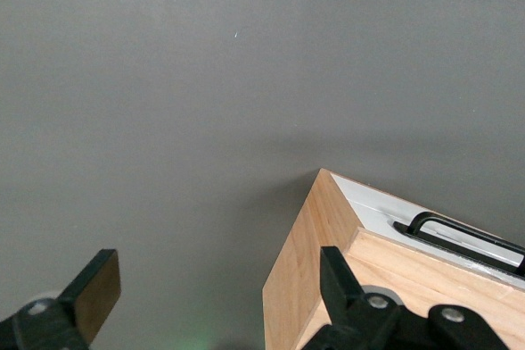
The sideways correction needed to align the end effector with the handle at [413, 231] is 21.9 cm to the right.
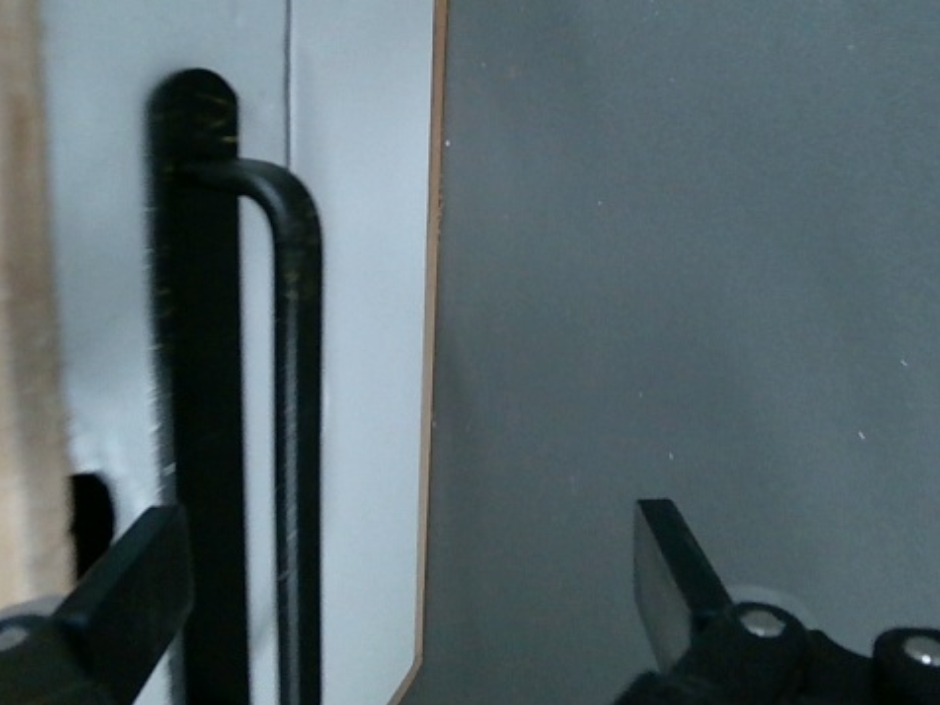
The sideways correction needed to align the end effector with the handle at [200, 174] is 5.1 cm to the left.
